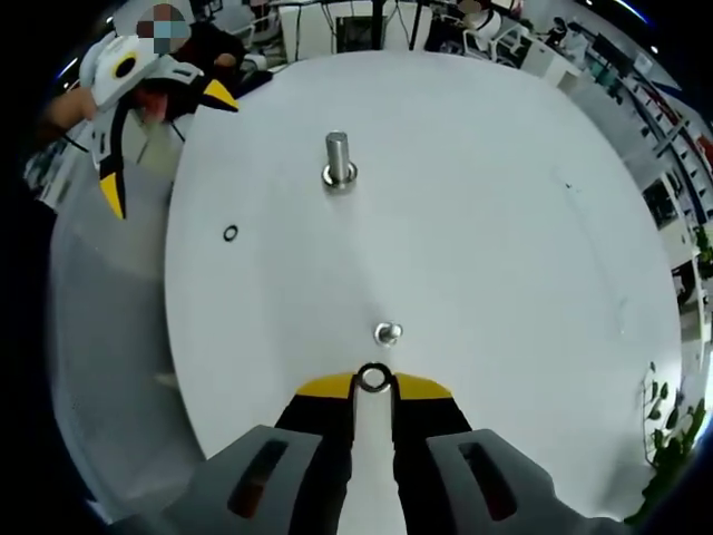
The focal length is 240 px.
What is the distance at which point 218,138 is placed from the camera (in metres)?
0.27

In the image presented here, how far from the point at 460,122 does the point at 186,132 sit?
1.553 feet

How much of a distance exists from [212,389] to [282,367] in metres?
0.08

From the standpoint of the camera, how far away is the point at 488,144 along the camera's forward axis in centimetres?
27.1

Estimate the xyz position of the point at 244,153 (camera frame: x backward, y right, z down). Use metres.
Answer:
(-0.254, -0.159, -0.157)

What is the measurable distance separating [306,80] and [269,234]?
32.7 cm

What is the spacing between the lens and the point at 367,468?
0.15 m

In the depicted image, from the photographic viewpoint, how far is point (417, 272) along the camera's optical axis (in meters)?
0.21

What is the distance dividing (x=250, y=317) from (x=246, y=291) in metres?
0.02

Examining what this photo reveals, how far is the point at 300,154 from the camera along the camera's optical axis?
0.824 feet

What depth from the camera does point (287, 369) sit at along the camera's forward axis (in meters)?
0.18

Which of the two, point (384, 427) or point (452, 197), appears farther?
point (452, 197)

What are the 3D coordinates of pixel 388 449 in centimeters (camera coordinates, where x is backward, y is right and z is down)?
(-15.9, 2.0, 15.1)

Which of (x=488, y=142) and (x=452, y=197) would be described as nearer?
(x=452, y=197)

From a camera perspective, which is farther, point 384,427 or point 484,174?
point 484,174

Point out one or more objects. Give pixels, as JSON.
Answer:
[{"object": "held washer", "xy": [373, 378]}]

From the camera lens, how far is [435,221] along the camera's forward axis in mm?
225

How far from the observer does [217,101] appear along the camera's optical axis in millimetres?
158
